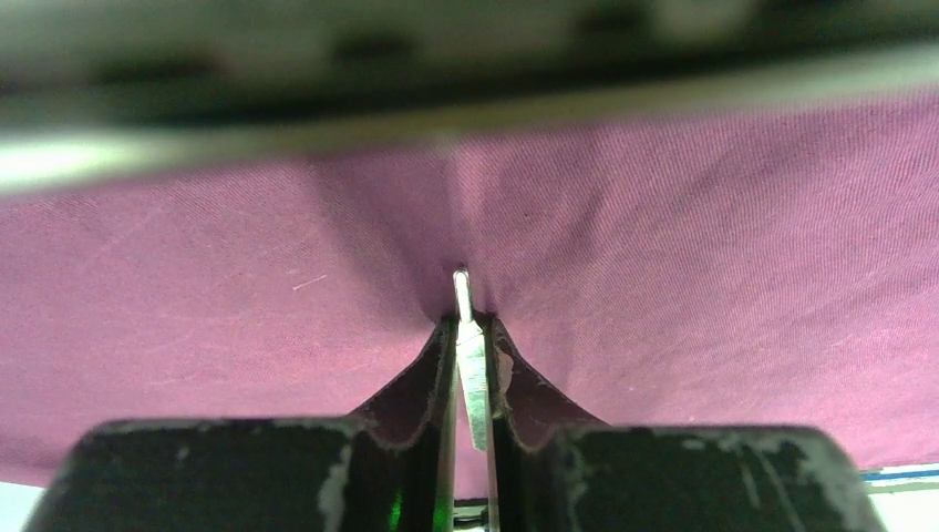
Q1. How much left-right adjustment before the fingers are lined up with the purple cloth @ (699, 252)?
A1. My estimate is 0.060 m to the right.

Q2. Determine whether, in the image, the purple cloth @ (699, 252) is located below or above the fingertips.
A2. The purple cloth @ (699, 252) appears above the fingertips in the image.

